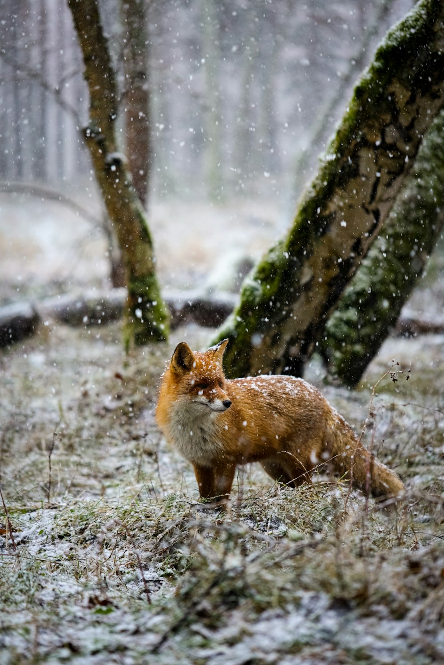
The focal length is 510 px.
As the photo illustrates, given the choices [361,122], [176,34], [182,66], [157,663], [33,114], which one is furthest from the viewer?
[33,114]

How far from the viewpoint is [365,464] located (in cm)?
395

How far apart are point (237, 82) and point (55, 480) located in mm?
39125

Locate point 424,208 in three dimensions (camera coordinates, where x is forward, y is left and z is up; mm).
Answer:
(7598, -3040, 1872)

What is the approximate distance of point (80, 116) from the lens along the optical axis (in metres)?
8.24

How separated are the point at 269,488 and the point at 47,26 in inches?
418

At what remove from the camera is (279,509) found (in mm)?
3709

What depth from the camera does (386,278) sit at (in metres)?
7.45

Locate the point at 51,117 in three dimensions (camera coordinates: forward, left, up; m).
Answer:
(42.94, 14.50, 18.31)

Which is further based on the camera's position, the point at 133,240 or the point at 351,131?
the point at 133,240

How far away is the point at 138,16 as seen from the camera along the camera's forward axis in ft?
24.8

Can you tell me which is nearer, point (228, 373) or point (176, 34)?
point (228, 373)

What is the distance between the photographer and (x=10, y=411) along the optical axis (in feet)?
22.6

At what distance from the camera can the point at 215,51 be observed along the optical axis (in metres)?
25.9

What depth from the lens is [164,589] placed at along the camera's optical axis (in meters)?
3.15

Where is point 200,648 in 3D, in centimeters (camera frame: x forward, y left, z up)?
(212, 9, -133)

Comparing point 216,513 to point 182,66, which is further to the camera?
point 182,66

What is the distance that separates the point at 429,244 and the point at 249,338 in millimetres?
3735

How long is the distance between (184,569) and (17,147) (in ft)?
113

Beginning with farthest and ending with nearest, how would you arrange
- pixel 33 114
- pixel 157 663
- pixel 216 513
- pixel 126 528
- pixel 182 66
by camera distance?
pixel 33 114 → pixel 182 66 → pixel 216 513 → pixel 126 528 → pixel 157 663

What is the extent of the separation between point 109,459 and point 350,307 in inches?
159

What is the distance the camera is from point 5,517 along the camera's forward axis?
4.04 m

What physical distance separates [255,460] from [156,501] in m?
0.86
